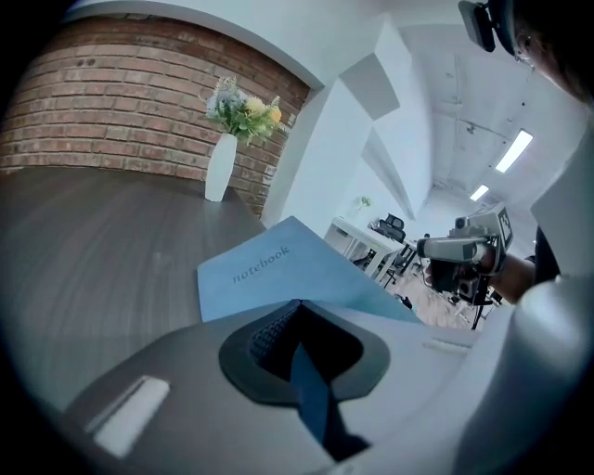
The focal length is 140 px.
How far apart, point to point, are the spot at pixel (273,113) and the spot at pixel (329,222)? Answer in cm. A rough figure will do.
74 centimeters
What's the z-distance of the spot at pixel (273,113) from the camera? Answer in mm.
296 millimeters
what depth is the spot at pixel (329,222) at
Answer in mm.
949 millimeters
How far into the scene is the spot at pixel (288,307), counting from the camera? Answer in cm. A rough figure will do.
9 centimeters
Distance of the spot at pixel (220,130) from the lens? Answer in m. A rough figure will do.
0.48 meters
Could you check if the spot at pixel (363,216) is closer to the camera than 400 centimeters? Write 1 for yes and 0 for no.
1
